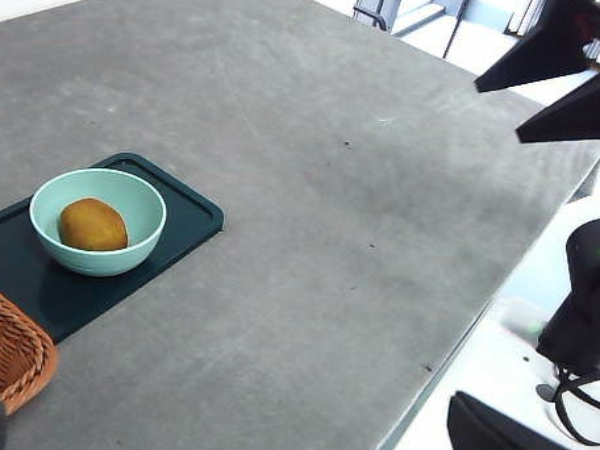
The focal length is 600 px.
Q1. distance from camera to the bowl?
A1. 51.9 centimeters

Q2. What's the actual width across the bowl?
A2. 11.8 centimeters

